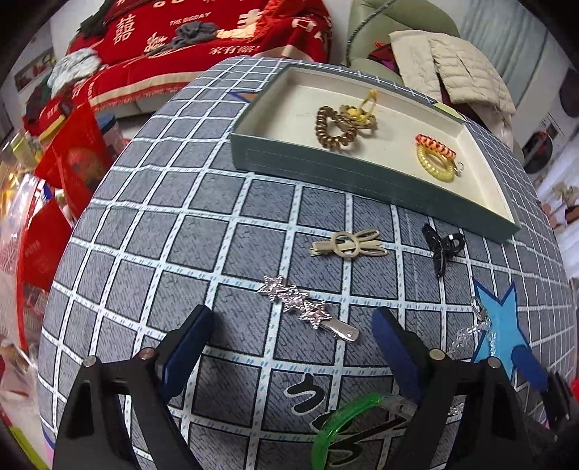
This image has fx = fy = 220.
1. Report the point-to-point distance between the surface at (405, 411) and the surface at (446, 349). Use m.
around 0.057m
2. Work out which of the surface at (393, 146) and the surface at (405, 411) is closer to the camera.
the surface at (405, 411)
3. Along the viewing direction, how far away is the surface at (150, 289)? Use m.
around 0.120m
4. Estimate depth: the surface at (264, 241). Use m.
around 0.143m
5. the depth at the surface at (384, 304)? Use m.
around 0.130m
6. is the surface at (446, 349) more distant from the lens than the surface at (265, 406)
yes
